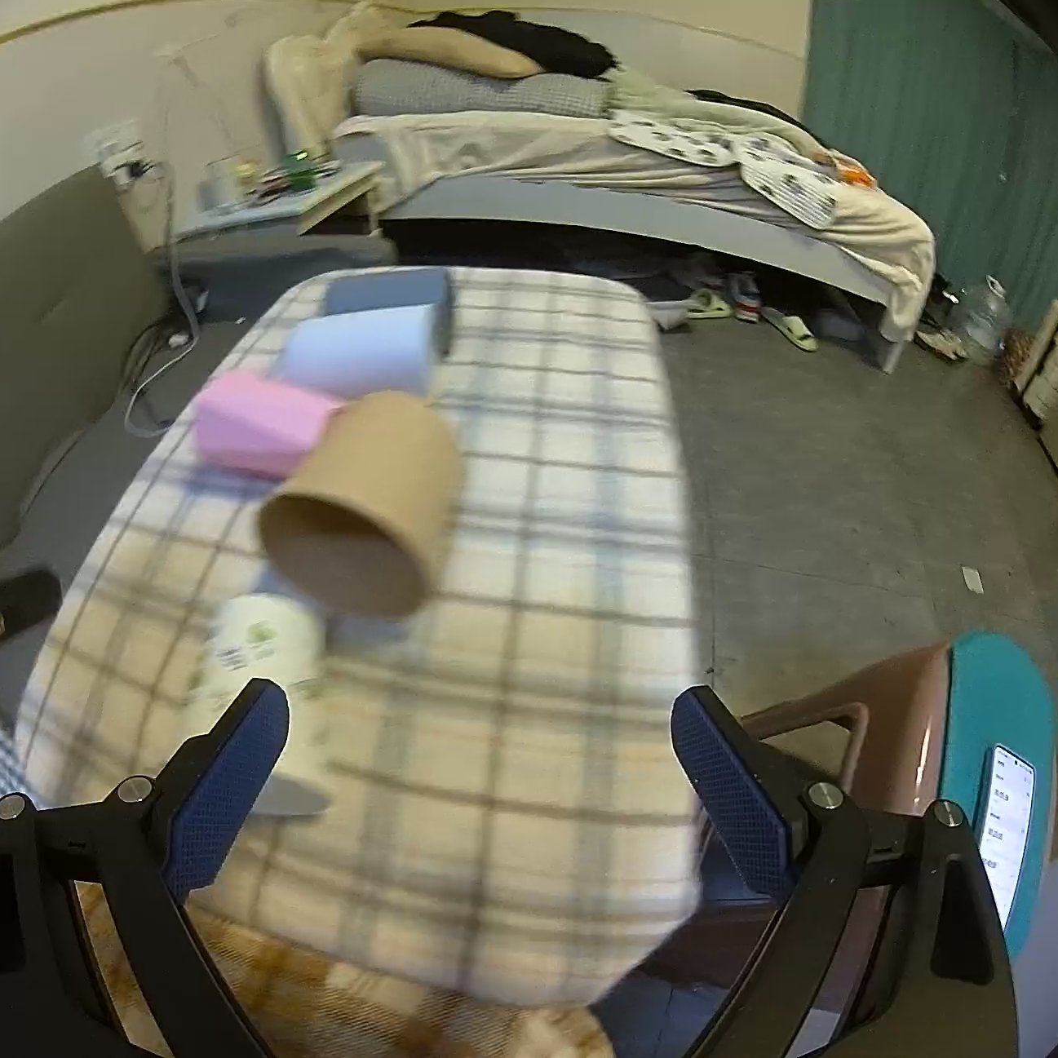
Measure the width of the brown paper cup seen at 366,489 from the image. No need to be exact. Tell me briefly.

0.08 meters wide.

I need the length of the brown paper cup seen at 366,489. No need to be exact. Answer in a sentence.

It measures roughly 0.11 meters.

